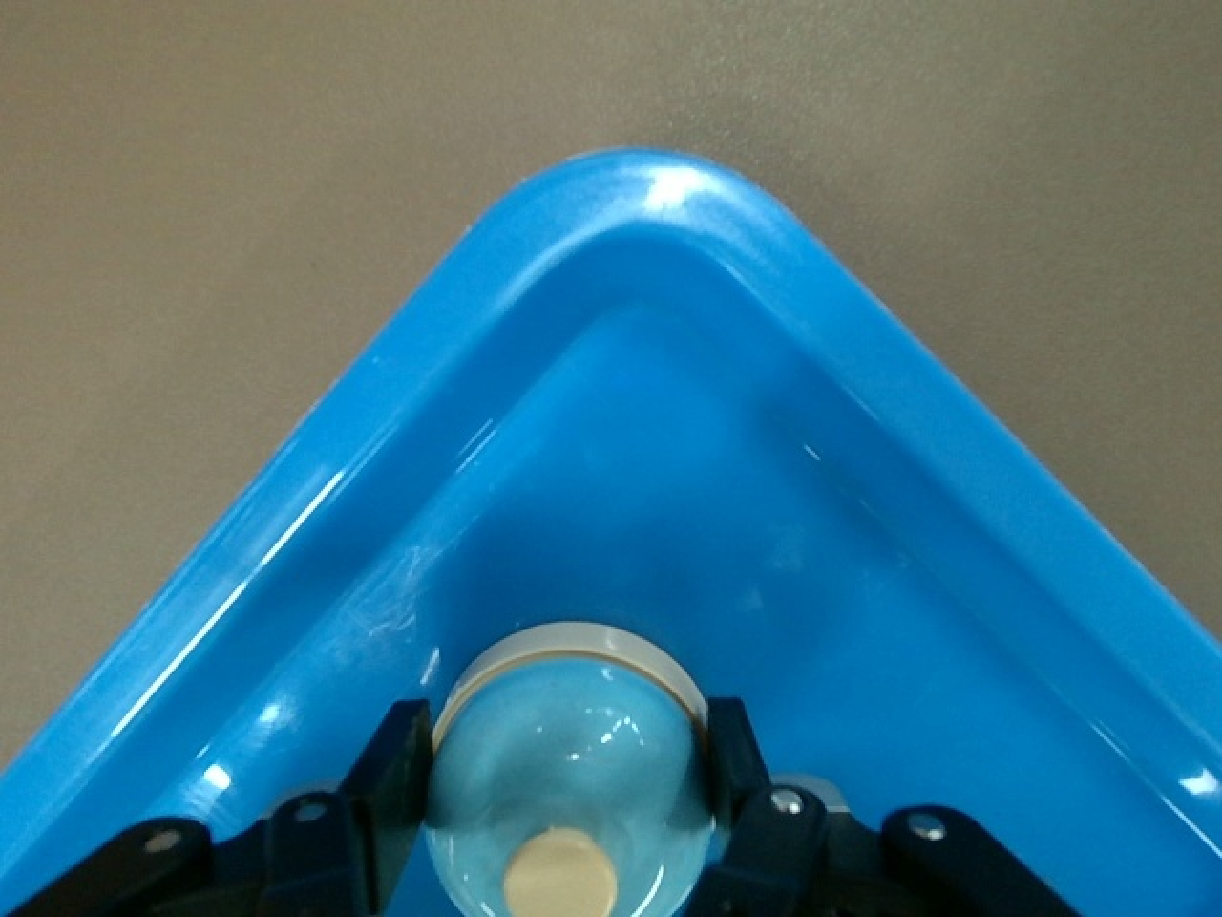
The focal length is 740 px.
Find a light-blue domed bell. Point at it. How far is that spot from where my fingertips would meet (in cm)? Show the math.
Where the fingertips would meet: at (567, 730), depth ≈ 16.4 cm
Light-blue domed bell: at (569, 765), depth ≈ 11.9 cm
Ahead = object depth - fingertip depth = 11.9 - 16.4 = -4.5 cm
Right of the fingertips ≈ 0.3 cm
Down from the fingertips ≈ -1.1 cm
Straight-line distance = sqrt(ahead^2 + right^2 + down^2) = sqrt((-4.5)^2 + 0.3^2 + (-1.1)^2) = 4.6 cm
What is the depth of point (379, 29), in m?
0.147
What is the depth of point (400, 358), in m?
0.121
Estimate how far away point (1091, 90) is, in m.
0.140
